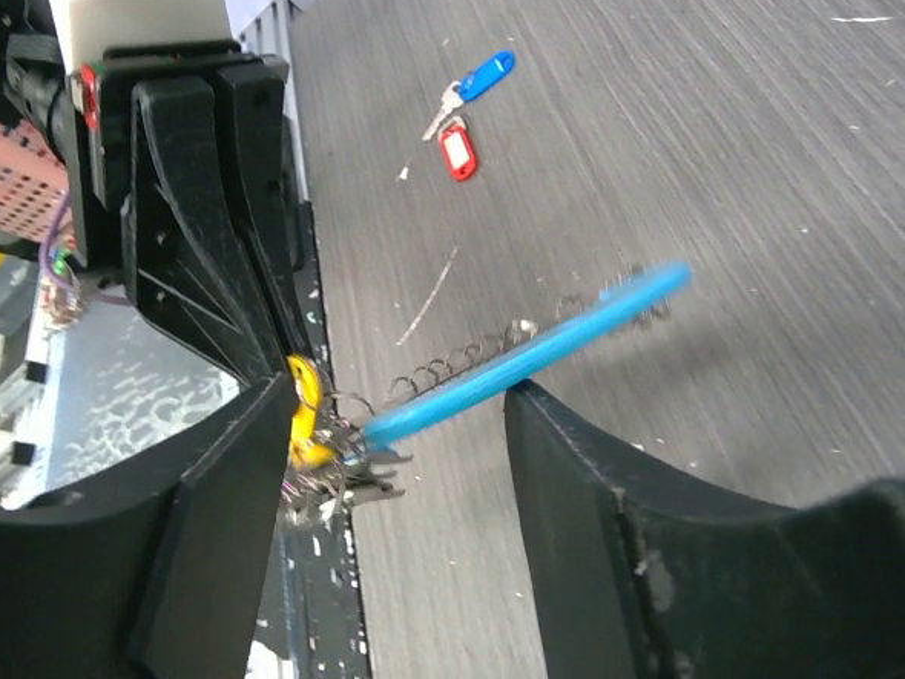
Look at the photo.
If both were the same real size, which would look smaller in the photo: the yellow-tagged key at (307, 452) or the blue-tagged key at (477, 82)? the blue-tagged key
To line up the gripper with the blue-tagged key at (477, 82), which way, left or right, should the gripper be moved in the camera's view? right
Zoomed in at the bottom of this image and scrolling up, which of the yellow-tagged key at (307, 452) or the blue-tagged key at (477, 82) comes into view first? the yellow-tagged key
If I flick the yellow-tagged key at (307, 452) sideways toward whichever left-or-right border of the image is closest, does it go right or left? left
If a vertical line is drawn on the image halfway between the yellow-tagged key at (307, 452) and the blue-tagged key at (477, 82), is the yellow-tagged key at (307, 452) to its left or right? left
If a depth map placed the yellow-tagged key at (307, 452) at the distance where the red-tagged key at (453, 138) really is, would the mapped distance for the yellow-tagged key at (307, 452) be too low or too high? too high
